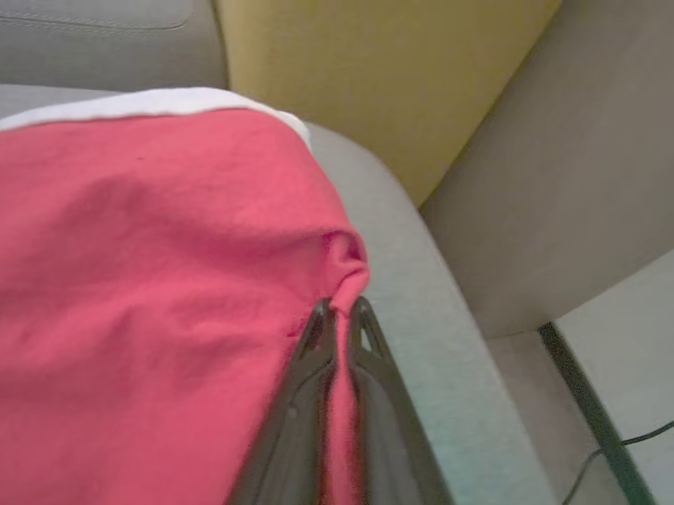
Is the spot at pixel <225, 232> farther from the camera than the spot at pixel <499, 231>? nope
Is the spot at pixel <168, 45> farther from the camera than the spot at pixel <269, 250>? yep
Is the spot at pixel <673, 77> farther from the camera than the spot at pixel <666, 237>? nope
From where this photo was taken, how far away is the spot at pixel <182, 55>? 0.379 m
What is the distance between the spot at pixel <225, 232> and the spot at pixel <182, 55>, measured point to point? 0.329 m
